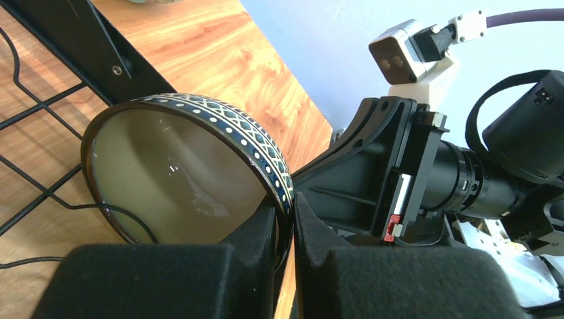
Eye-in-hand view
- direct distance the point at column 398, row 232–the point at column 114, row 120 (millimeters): 180
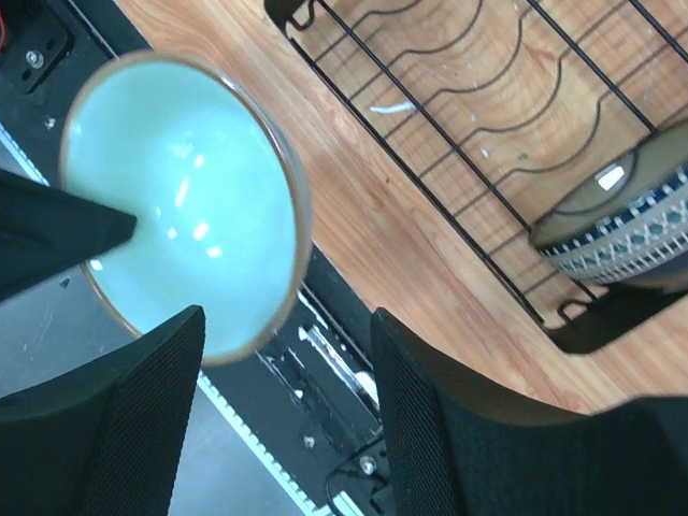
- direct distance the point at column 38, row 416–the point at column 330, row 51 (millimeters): 330
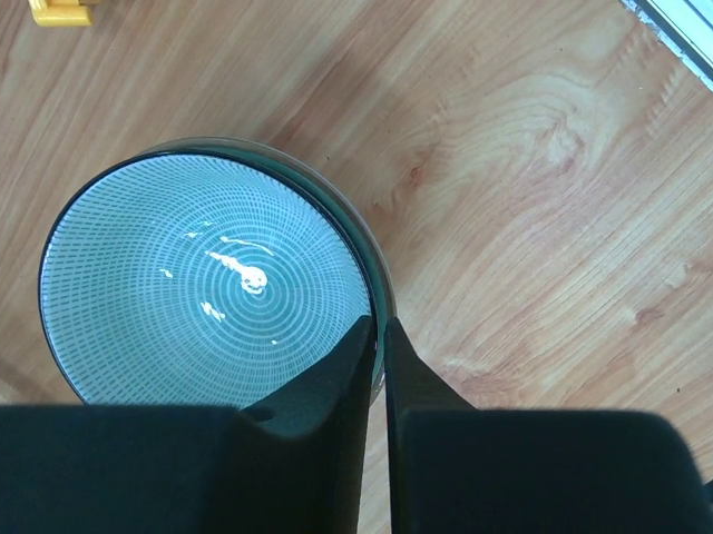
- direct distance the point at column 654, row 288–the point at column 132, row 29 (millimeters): 254
